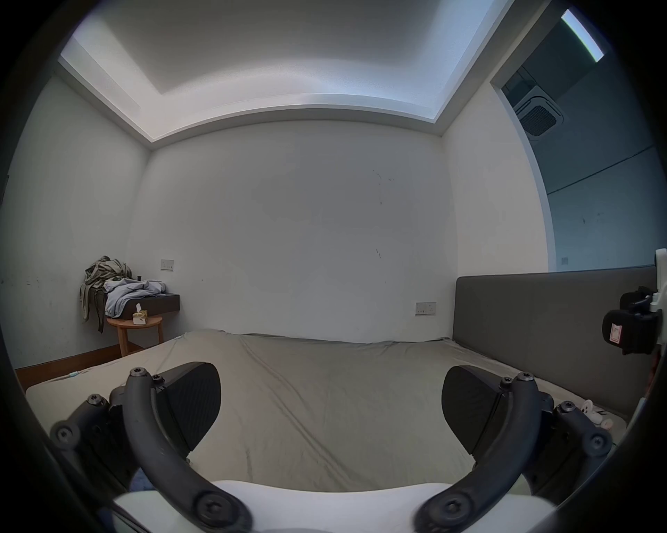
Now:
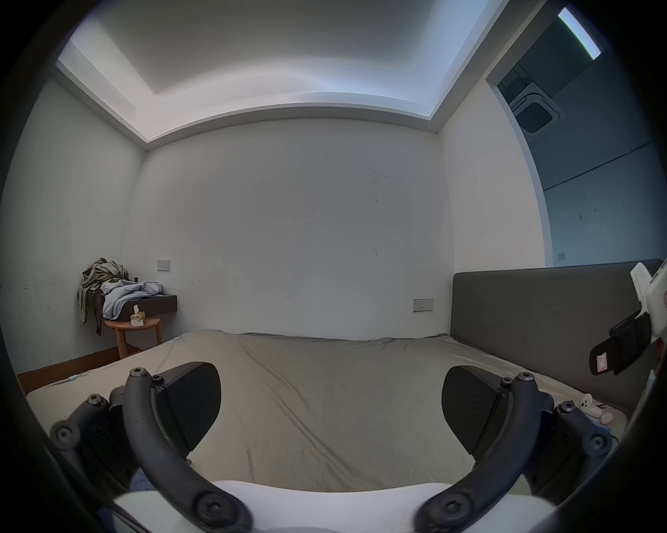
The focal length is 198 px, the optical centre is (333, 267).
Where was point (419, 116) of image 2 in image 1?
[424, 119]
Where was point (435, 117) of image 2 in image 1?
[439, 119]
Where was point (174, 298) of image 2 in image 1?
[177, 297]
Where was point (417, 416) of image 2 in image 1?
[417, 419]
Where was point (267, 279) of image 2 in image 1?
[269, 280]
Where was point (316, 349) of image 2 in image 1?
[318, 351]
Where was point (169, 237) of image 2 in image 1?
[172, 237]
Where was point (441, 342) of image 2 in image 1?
[443, 346]
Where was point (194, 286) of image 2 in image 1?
[197, 286]
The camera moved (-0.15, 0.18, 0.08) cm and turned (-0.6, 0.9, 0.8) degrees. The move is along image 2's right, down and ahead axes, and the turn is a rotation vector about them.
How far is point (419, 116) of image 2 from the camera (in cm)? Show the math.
Match in image 1: (424, 119)
Lens distortion: too large to triangulate
Depth ≈ 133.9 cm
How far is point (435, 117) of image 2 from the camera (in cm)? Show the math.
Match in image 1: (439, 119)
Lens distortion: too large to triangulate
Depth ≈ 127.7 cm
